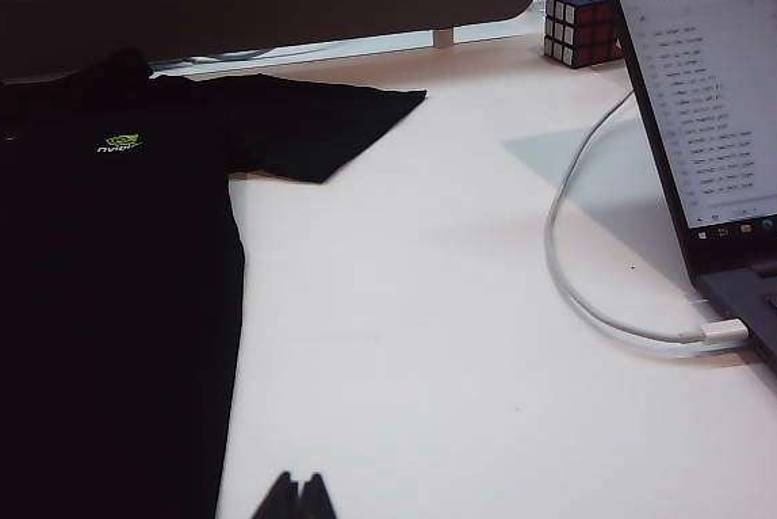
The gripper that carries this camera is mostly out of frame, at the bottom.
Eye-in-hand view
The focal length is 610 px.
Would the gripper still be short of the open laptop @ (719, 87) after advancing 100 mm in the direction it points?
yes

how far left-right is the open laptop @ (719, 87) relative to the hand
177 mm to the right

